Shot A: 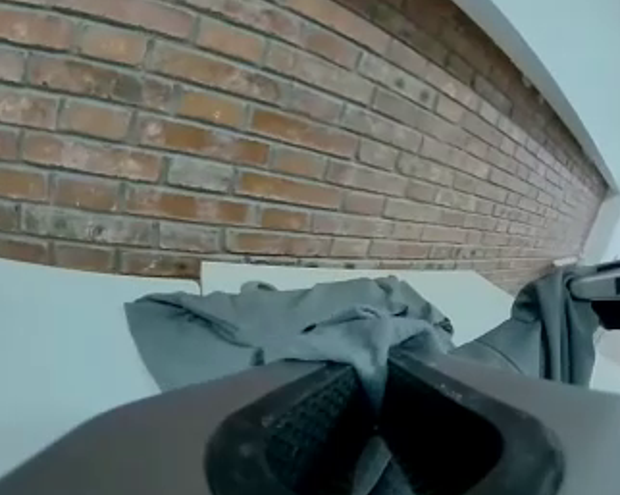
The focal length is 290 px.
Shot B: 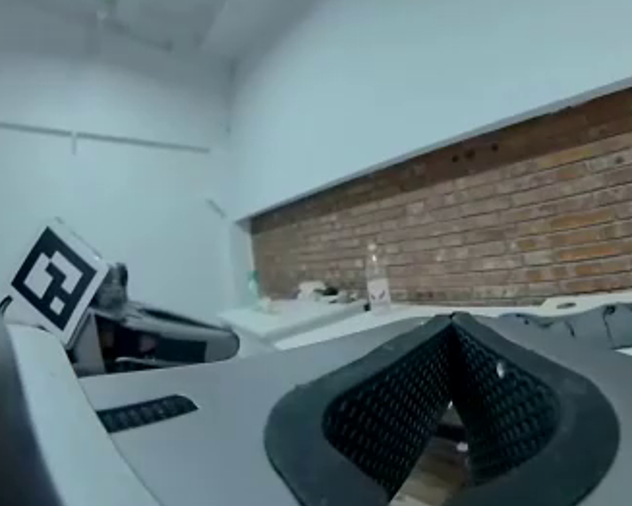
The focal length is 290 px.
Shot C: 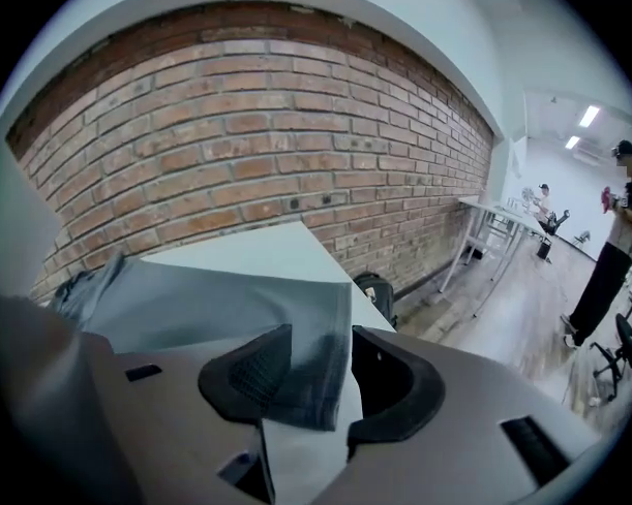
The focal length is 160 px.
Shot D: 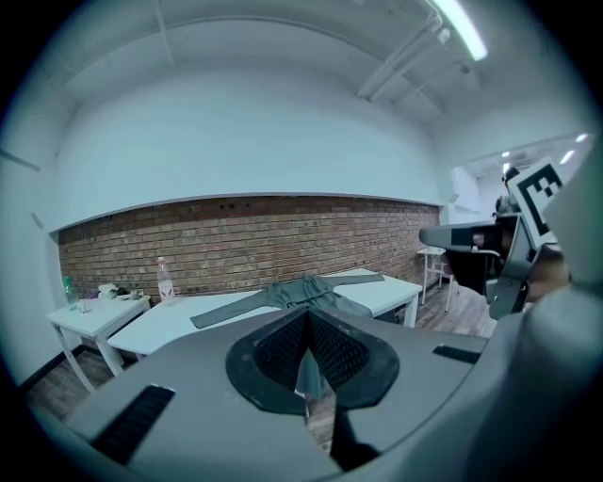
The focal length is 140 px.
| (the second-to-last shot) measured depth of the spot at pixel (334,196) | 49.9 cm |
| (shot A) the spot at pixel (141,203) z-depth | 48.4 cm |
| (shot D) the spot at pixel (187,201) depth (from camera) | 86.5 cm |
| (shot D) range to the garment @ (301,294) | 78.6 cm |
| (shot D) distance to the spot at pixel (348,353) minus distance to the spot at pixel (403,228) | -152.4 cm |
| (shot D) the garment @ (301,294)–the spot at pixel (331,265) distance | 52.2 cm |
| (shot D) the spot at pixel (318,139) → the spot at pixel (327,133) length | 13.3 cm |
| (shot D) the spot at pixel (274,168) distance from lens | 94.1 cm |
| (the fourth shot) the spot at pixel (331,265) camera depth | 123.7 cm |
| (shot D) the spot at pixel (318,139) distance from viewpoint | 105.6 cm |
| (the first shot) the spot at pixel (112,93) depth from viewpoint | 38.8 cm |
